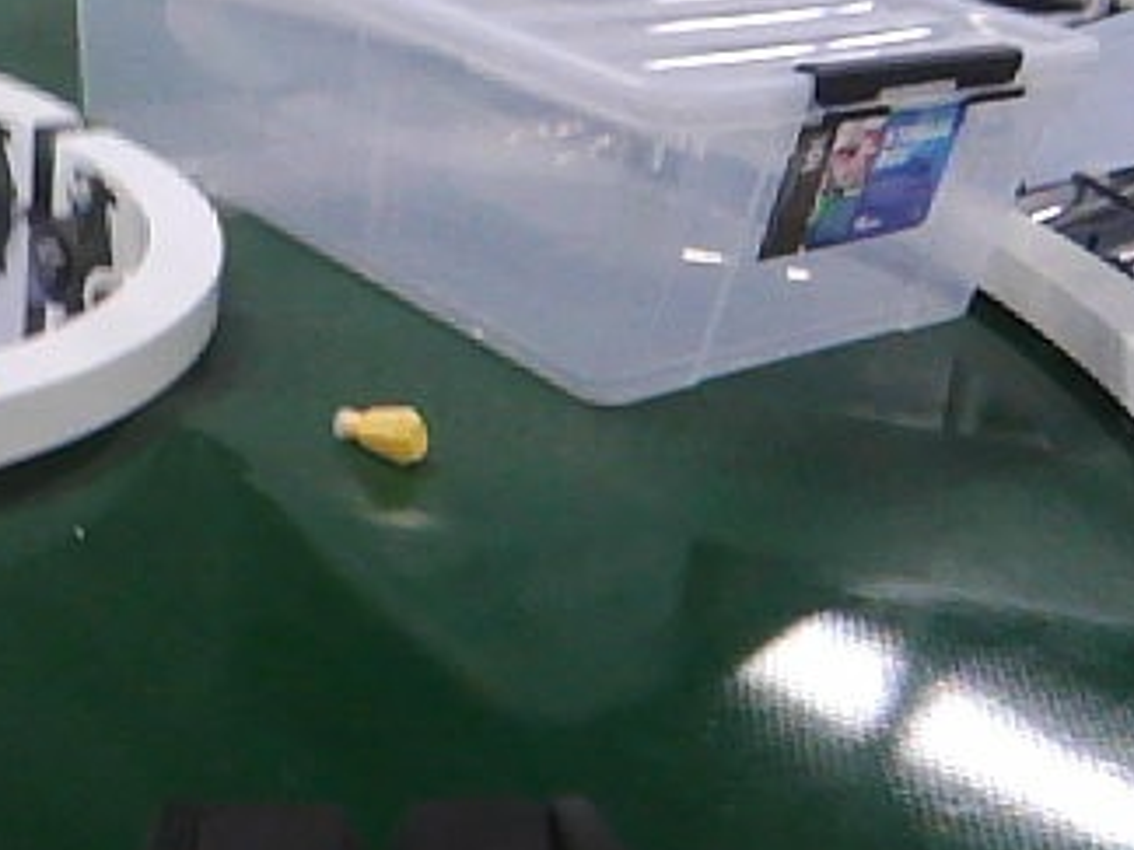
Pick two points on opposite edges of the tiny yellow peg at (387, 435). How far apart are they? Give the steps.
Physical span ≈ 4.3 cm
Opposite edges: (337, 435), (428, 435)
Apparent span = 428 − 337 = 91 px
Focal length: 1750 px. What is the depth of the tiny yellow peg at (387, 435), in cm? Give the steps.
Depth = focal length × physical span ÷ apparent span = 1750 × 4.3 ÷ 91 = 82.7 cm
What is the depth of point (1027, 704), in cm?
66.7
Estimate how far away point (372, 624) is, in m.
0.67
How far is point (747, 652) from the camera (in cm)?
68.2
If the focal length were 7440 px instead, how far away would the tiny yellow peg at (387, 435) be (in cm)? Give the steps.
Depth = focal length × physical span ÷ apparent span = 7440 × 4.3 ÷ 91 = 351.6 cm
